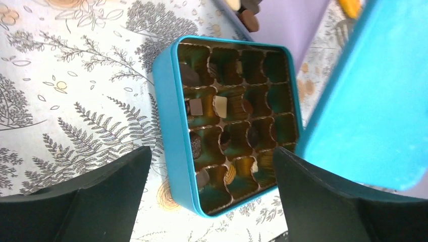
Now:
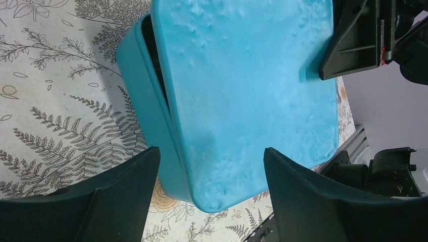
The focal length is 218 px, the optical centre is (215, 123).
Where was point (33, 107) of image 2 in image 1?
[76, 102]
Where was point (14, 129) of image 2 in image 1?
[59, 118]
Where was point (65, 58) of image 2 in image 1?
[110, 63]
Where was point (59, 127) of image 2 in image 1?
[93, 122]
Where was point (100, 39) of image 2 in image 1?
[141, 49]
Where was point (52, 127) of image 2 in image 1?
[87, 121]
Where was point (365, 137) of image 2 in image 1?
hidden
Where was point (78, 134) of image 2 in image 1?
[107, 130]
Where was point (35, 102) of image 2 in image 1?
[79, 98]
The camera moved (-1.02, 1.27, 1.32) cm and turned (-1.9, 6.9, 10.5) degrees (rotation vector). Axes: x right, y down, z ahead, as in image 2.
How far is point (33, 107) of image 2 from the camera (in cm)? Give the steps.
Same point in image 1: (76, 102)
Lens distortion: small
Corrected for the turn = (76, 102) rotated by (1.9, -6.9, -10.5) degrees = (33, 123)
Disparity in y = 123 - 107 = 16 px
Pixels from centre = 123 - 123 = 0 px
Depth = (focal length × move down - pixels from centre × move ahead) / disparity = (218 × 1.27 - 0 × 1.32) / 16 = (276.86 - 0) / 16 = 276.86 / 16 = 17.3 cm
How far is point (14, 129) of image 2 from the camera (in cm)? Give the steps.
Same point in image 1: (59, 118)
Lens distortion: small
Corrected for the turn = (59, 118) rotated by (1.9, -6.9, -10.5) degrees = (17, 144)
Disparity in y = 144 - 129 = 15 px
Pixels from centre = 144 - 123 = 21 px
Depth = (focal length × move down - pixels from centre × move ahead) / disparity = (218 × 1.27 - 21 × 1.32) / 15 = (276.86 - 27.72) / 15 = 249.14 / 15 = 16.6 cm
